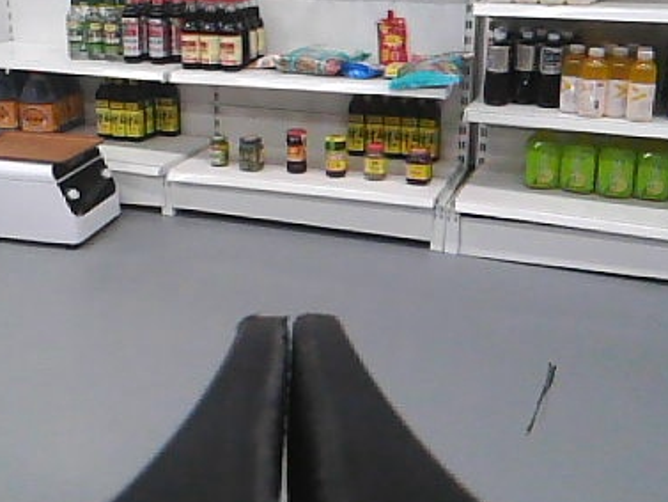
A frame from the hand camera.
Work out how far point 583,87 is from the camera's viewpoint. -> around 2.36 m
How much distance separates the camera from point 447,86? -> around 2.51 m
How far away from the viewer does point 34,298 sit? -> around 2.27 m
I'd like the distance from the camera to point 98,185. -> around 2.70 m
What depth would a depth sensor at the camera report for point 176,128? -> around 3.13 m
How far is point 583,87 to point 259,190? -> around 0.99 m
